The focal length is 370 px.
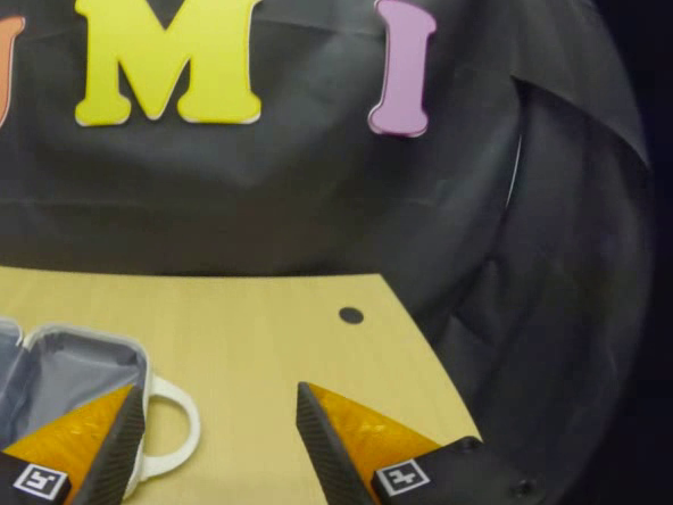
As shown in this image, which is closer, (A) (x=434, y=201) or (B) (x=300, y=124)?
(B) (x=300, y=124)

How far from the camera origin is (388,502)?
0.240ft

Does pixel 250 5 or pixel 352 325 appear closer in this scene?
pixel 250 5

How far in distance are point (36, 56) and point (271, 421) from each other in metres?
0.857

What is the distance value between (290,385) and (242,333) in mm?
151

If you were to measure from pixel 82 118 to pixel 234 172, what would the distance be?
324mm

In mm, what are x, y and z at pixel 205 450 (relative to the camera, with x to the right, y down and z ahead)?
(-154, 306, 415)

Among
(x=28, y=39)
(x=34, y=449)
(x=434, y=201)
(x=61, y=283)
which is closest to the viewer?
(x=34, y=449)

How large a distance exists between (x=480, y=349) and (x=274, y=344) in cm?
75.9

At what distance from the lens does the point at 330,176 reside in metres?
0.753

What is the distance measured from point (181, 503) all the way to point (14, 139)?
78.8 centimetres

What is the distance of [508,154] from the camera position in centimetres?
89.3

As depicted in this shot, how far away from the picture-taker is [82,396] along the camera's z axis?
0.390 metres

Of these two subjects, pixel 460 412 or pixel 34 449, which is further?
pixel 460 412

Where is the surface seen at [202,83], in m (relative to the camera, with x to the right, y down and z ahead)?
(-0.219, -0.354, 0.587)

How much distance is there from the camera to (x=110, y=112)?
1.824 ft

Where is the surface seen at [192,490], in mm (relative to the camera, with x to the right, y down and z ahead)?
(-149, 342, 353)

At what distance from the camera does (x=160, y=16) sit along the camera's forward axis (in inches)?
19.77

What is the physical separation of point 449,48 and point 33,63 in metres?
0.868

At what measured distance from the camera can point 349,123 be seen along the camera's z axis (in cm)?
70.8

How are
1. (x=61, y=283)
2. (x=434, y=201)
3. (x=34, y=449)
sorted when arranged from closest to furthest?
1. (x=34, y=449)
2. (x=61, y=283)
3. (x=434, y=201)

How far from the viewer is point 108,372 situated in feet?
1.456

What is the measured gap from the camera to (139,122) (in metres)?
0.585
